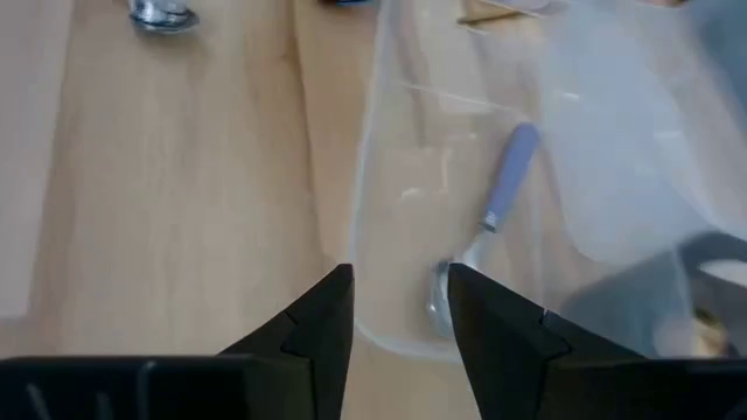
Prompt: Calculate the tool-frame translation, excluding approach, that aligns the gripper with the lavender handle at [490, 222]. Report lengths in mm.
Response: 64 mm right, 34 mm down

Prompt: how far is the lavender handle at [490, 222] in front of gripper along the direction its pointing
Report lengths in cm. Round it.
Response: approximately 12 cm

